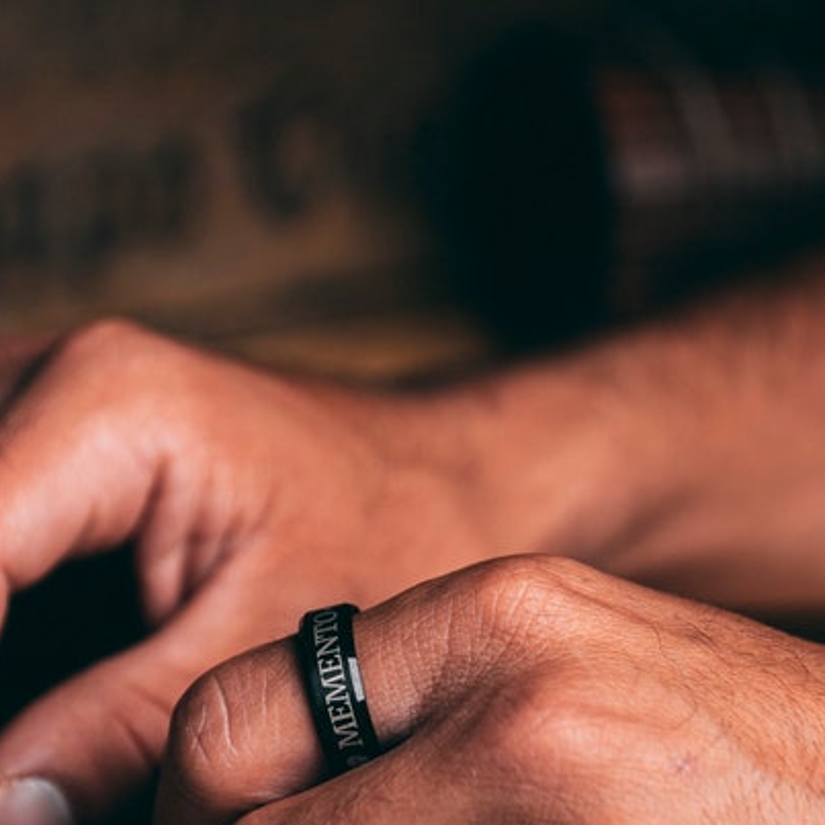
The true length of the black ring @ (x=336, y=688), not its pixel size, is 2.2 cm.
